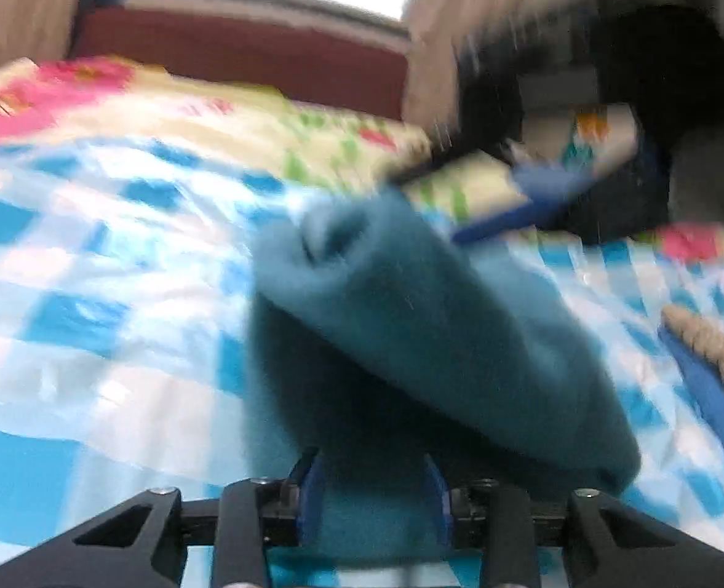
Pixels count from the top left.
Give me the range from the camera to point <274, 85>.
around 1.884 m
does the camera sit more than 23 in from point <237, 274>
nope
